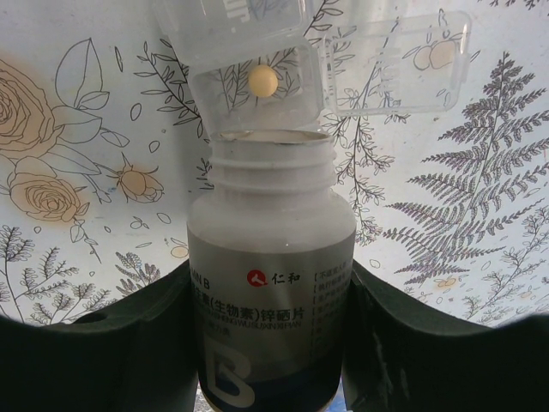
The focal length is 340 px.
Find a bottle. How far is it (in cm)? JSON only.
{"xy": [271, 233], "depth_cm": 8.4}
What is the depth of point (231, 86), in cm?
12.2
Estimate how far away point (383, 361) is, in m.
0.07
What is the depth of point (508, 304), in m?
0.29
